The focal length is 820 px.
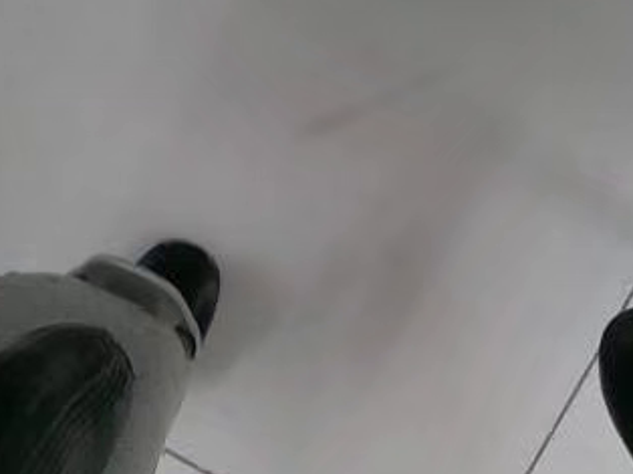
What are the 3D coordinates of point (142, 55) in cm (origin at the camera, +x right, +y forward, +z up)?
(-13.0, 60.9, 13.5)

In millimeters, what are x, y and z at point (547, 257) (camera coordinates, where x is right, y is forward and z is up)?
(177, 630, -16)

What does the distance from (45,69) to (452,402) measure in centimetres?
40.0

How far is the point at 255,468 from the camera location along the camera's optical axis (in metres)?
0.621

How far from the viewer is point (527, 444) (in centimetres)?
63.4

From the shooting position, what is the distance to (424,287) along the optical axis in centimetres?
62.7

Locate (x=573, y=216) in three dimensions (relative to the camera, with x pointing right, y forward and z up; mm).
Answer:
(197, 629, 15)

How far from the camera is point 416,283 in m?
0.627

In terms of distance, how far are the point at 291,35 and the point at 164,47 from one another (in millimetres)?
95

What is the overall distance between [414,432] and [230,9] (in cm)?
35.1

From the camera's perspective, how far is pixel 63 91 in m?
0.606

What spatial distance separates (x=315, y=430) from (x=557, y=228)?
0.242 metres

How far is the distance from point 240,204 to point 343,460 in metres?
0.213

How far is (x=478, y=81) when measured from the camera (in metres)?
0.623

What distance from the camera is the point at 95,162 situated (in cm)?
60.7

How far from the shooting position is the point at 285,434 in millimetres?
623

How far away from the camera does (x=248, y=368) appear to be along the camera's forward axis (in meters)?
0.622

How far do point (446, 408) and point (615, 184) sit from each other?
0.215 metres
